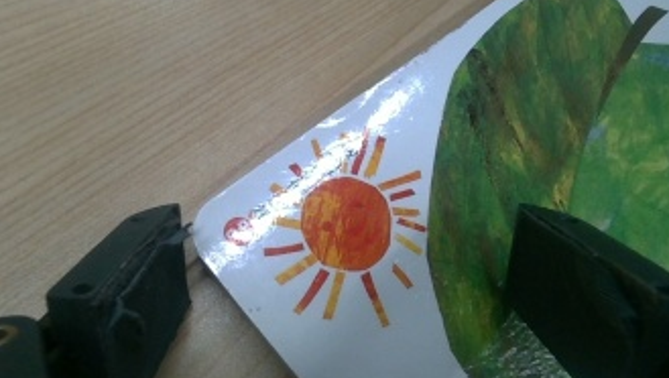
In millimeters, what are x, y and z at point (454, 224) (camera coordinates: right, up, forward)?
(31, -9, 116)

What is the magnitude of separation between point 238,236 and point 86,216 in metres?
0.038

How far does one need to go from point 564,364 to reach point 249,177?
0.253ft

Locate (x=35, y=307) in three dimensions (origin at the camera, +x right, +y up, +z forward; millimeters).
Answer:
(-67, -27, 92)

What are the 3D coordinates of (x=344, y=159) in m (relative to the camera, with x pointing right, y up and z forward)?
(0.002, 0.008, 0.117)

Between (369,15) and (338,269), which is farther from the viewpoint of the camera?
(369,15)

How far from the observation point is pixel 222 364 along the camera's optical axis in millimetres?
98

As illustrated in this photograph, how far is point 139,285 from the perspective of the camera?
0.067 metres

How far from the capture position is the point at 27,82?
0.114 meters

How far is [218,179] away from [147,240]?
43 millimetres

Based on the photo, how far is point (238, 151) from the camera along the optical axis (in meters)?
0.121

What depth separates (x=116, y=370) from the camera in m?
0.061

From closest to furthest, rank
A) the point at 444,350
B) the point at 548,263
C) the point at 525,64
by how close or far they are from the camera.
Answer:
1. the point at 548,263
2. the point at 444,350
3. the point at 525,64

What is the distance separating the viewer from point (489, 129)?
129mm

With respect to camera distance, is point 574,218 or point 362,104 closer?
point 574,218

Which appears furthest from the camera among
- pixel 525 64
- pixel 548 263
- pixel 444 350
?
pixel 525 64

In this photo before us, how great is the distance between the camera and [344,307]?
0.339ft

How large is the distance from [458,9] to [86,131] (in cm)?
13.1

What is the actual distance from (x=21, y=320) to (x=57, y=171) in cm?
5.8

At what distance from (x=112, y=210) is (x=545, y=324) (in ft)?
0.325

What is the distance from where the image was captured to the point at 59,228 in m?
0.101

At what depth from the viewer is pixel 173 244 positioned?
0.079m

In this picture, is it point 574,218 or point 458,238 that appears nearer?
point 574,218
